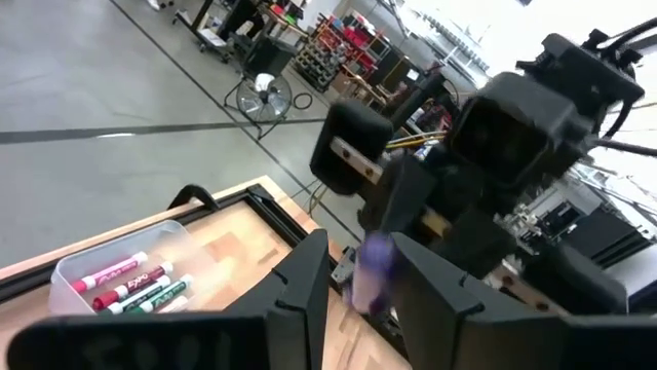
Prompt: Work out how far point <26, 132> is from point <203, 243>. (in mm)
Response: Around 1622 mm.

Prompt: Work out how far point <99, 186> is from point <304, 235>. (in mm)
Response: Around 1359 mm.

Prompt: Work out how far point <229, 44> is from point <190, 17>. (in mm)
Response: Around 531 mm.

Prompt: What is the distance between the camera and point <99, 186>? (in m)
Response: Roughly 1.650 m.

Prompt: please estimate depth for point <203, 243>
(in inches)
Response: Looks like 24.6 in.

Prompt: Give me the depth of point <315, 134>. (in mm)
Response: Approximately 4477 mm.

